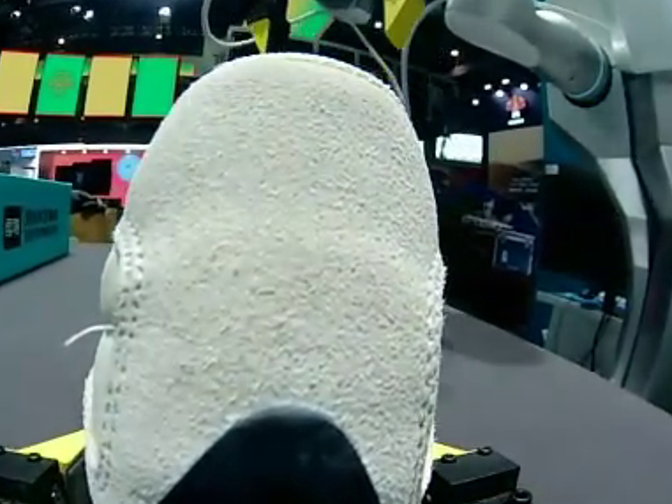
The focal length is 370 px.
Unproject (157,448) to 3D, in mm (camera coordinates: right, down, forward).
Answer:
(-23, 26, 41)

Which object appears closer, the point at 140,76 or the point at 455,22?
the point at 455,22

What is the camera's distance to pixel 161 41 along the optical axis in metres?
4.372

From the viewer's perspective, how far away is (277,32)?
23.3 centimetres

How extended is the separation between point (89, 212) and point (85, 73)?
114.04 inches

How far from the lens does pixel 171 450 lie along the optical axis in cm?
4.1

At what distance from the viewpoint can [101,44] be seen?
13.070ft

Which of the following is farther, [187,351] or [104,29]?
[104,29]

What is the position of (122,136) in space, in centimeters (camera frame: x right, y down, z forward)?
(-280.6, -168.7, 434.9)

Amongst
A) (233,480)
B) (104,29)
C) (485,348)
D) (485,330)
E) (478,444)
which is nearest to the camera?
(233,480)

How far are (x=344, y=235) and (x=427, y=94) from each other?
316.3cm

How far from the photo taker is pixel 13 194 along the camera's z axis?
34.1 centimetres

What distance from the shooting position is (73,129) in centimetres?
402.7

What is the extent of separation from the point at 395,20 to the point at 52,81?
5775mm

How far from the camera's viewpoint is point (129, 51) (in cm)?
419.1

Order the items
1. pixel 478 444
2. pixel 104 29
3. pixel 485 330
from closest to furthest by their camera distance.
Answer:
pixel 478 444 → pixel 485 330 → pixel 104 29

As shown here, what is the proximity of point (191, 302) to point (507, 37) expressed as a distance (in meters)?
0.542

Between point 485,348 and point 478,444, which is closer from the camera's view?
point 478,444

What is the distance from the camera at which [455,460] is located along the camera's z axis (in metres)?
0.074

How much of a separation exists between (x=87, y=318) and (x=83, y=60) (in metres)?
5.629

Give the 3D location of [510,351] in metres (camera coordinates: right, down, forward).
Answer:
(0.182, 0.093, 0.341)

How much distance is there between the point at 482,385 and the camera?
0.251 metres

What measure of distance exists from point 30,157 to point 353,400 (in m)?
5.774
